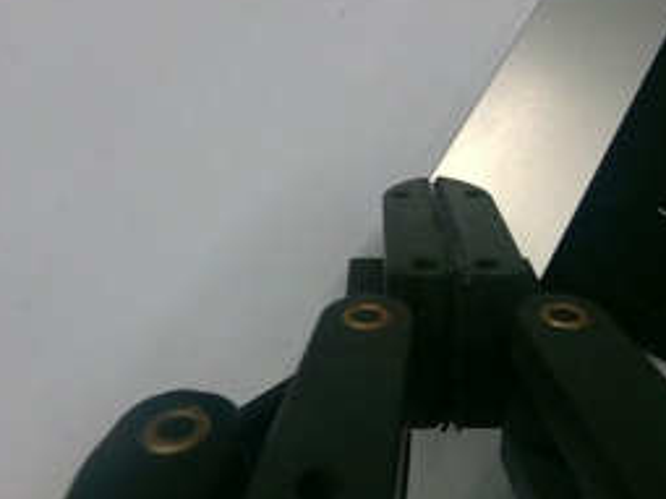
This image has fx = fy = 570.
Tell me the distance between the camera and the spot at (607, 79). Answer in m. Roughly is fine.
0.11
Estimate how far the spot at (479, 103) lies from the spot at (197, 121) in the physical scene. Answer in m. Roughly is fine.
0.07
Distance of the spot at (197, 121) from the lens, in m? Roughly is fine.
0.15
